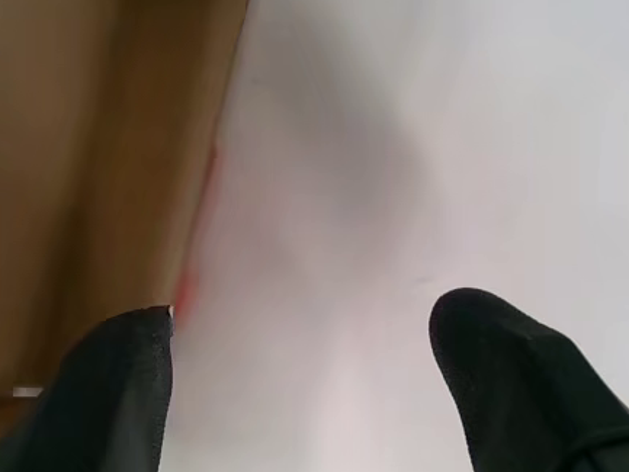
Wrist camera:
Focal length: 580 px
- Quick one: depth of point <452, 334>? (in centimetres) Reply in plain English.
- The depth is 9.4cm.
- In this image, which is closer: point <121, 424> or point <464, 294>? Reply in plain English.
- Point <121, 424> is closer.
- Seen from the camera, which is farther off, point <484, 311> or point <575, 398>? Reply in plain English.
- It would be point <484, 311>.
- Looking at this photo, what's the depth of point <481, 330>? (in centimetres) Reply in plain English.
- 8.5cm.
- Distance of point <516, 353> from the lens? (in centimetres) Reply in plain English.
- I'd estimate 7.5cm.
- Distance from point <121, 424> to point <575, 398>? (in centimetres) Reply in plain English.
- Around 5.3cm, point to point.
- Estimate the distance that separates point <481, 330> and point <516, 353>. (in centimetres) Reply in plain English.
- They're about 1.0cm apart.
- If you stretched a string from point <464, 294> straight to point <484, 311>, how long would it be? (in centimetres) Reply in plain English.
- Roughly 1.0cm.
